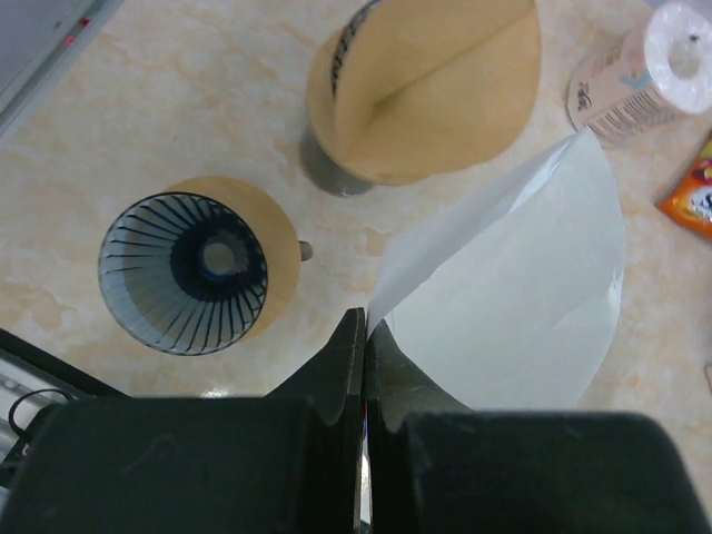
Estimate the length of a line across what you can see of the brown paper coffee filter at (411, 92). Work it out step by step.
Real size ≈ 14.6 cm
Edges: (307, 92), (535, 92)
Size in the image = 535 - 307 = 228 px
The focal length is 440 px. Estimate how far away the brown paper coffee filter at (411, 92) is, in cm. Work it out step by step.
Distance = focal length * real size / size in the image = 440 * 14.6 / 228 = 28.2 cm
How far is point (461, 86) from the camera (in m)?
0.252
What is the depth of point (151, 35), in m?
0.403
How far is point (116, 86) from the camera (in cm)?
39.3
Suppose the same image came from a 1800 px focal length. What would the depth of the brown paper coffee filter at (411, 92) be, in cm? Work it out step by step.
Distance = focal length * real size / size in the image = 1800 * 14.6 / 228 = 115.3 cm
